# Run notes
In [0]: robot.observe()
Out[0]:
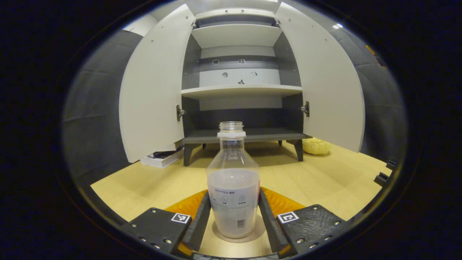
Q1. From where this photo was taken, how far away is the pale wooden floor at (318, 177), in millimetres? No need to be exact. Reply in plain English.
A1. 271 millimeters from the camera.

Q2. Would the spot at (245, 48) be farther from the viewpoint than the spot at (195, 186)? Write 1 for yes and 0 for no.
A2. 1

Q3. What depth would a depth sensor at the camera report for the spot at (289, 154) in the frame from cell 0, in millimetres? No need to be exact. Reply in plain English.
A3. Its depth is about 473 millimeters.

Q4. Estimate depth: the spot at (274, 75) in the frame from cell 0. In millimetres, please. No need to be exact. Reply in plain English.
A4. Around 585 millimeters.

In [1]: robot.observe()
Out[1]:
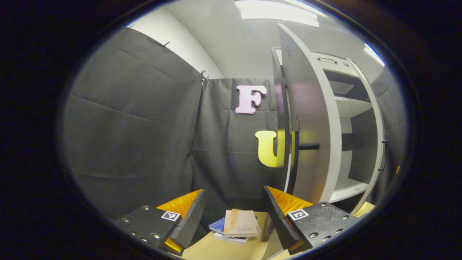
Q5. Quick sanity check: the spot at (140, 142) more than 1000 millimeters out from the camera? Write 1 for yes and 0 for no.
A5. 0

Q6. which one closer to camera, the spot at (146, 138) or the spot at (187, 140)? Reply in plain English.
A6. The spot at (146, 138) is in front.

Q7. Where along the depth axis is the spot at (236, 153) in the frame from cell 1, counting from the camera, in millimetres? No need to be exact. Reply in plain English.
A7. Looks like 856 millimeters.

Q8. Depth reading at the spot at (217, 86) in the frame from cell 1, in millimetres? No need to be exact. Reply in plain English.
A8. About 1079 millimeters.

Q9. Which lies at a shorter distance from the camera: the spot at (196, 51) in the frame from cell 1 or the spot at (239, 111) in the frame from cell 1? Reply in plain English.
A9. Pretty sure it's the spot at (239, 111) in the frame from cell 1.

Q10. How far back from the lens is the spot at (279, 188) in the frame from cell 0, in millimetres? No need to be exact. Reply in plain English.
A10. I'd estimate 267 millimeters.

